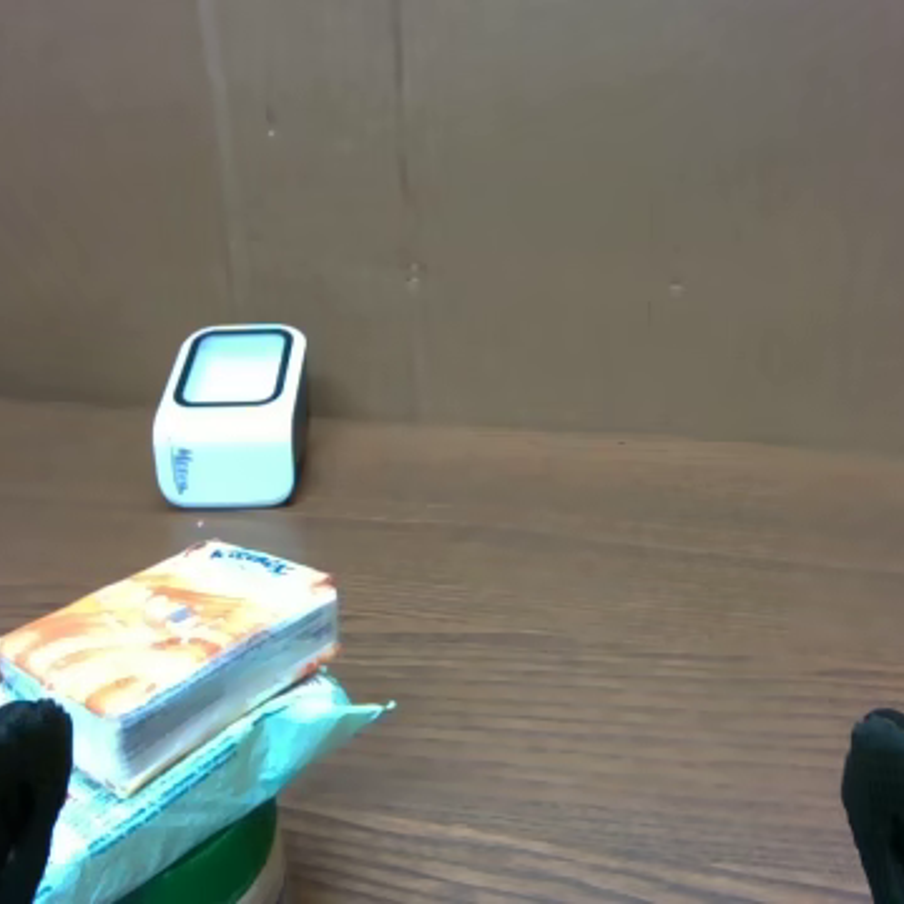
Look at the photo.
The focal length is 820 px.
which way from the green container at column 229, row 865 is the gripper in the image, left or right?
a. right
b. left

a

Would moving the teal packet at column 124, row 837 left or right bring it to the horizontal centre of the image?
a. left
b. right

b

